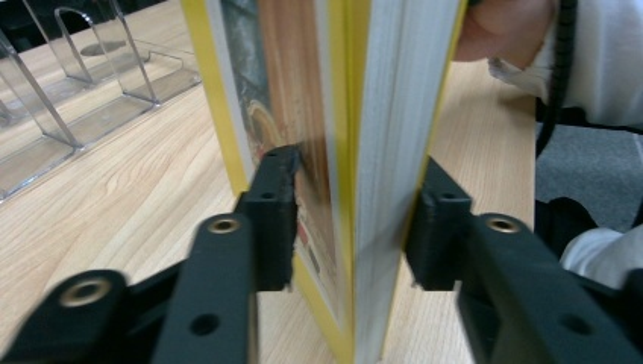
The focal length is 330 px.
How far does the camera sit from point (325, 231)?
0.10 m

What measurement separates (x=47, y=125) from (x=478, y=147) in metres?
0.35

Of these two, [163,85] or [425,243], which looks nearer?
[425,243]

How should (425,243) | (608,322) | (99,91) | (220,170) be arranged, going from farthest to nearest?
(99,91) → (220,170) → (425,243) → (608,322)

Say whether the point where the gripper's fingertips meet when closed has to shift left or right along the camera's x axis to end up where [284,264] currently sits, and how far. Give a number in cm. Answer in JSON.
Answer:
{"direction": "left", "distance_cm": 1.9}

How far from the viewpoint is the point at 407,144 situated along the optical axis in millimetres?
72

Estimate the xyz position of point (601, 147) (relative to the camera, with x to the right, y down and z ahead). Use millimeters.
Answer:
(1048, -129, 1223)

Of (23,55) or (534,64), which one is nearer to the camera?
(534,64)

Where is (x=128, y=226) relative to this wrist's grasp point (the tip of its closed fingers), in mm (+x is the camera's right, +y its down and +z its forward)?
(-136, 27, 102)

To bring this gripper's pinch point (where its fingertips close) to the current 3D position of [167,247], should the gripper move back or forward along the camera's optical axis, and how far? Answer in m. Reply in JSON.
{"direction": "forward", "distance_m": 0.089}

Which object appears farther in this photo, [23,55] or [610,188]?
[610,188]

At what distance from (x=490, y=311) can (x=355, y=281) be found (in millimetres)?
34

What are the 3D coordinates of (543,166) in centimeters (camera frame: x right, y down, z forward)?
(78.2, -5.7, 115.2)

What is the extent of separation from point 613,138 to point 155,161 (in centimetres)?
161.6

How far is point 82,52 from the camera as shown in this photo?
0.41m

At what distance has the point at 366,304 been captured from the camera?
0.10 m

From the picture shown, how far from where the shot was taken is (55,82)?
357 mm

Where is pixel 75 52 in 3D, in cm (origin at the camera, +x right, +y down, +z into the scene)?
(-25.5, -13.4, 33.7)

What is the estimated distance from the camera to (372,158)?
0.232 feet

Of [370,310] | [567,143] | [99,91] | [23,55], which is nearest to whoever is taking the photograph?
[370,310]

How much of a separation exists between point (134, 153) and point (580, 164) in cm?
138.9

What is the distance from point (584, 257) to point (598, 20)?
0.18 metres

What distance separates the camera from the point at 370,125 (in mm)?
66

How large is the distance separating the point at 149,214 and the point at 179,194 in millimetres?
24

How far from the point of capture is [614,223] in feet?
3.18

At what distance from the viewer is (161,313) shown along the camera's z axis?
0.07 metres

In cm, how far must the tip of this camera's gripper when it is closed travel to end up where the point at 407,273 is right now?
9.6
